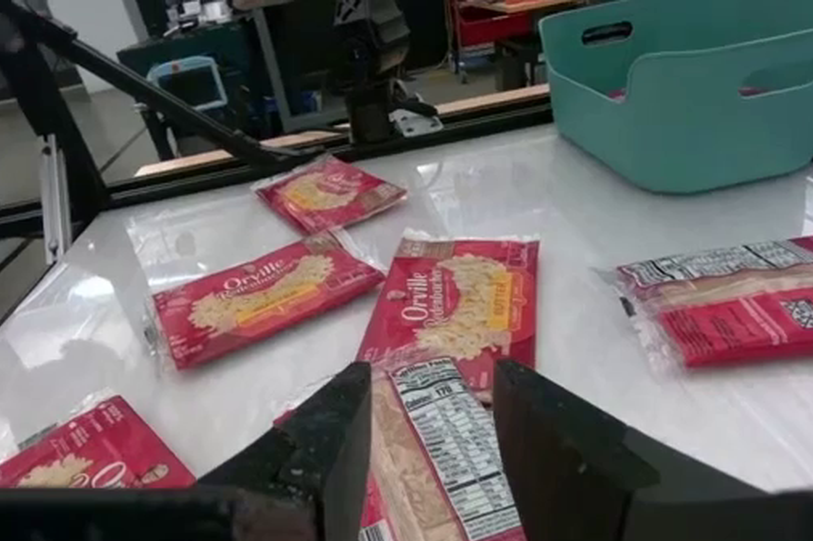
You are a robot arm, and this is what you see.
Q: How far must I translate sideways so my jaws align with the print-side bag @ <772, 299>, in centimeters? Number only. Use signs: + is left.
A: -20.9
Q: Looking at the image, is the red popcorn bag @ <233, 307> situated on the gripper's left or right?
A: left
Q: How far does the hand need to go straight ahead to be even with the red popcorn bag @ <233, 307>, in centimeters? Number only.
A: 25.6
Q: Along the approach axis only, how far from the fingertips to the print-side bag @ <772, 299>, in centimeters? Number only.
A: 17.4
